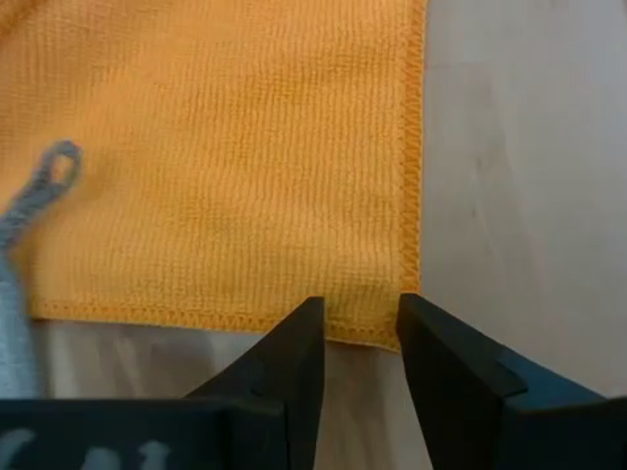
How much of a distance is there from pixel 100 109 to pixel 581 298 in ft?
0.48

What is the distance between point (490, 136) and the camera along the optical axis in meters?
0.12

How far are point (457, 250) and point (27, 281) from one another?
119mm

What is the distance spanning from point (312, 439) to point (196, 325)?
1.84 inches

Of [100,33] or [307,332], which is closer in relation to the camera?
[307,332]

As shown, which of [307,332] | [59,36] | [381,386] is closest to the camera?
[307,332]

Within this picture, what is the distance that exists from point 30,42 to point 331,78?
0.311 feet

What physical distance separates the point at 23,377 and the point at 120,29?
0.346 feet

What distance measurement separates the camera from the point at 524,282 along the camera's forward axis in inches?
4.42

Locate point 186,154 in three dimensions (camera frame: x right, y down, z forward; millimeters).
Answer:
(-36, -23, 123)

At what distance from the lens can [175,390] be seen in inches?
4.44

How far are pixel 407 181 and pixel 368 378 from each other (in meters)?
0.05

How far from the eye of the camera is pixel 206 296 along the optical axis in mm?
115

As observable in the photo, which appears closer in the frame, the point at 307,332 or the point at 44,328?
the point at 307,332

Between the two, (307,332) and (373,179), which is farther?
(373,179)

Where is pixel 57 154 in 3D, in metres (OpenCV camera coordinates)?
(-0.074, -0.023, 0.124)

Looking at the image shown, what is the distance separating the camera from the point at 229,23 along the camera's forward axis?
0.433 feet

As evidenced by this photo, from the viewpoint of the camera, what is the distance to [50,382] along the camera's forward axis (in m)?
0.12

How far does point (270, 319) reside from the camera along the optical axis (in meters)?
0.11

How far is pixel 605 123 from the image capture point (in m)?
0.12

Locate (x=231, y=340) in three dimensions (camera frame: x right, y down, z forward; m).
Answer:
(-0.022, 0.028, 0.115)

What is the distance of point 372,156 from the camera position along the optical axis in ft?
0.39

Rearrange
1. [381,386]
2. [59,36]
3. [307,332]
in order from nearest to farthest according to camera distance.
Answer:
[307,332], [381,386], [59,36]
